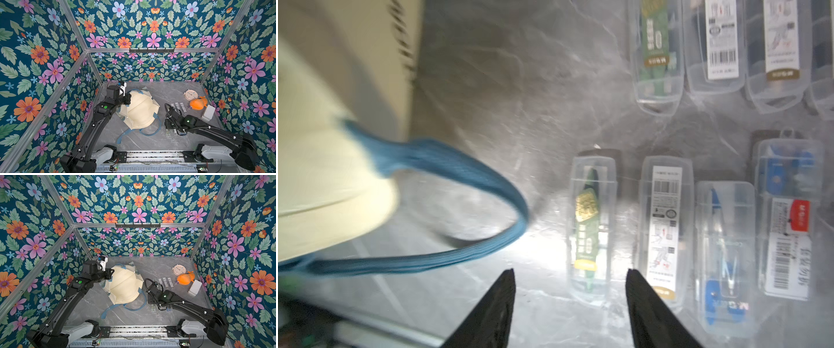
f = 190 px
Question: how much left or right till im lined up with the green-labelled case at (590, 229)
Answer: 1.0in right

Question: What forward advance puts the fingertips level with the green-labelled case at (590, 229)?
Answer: 3.6in

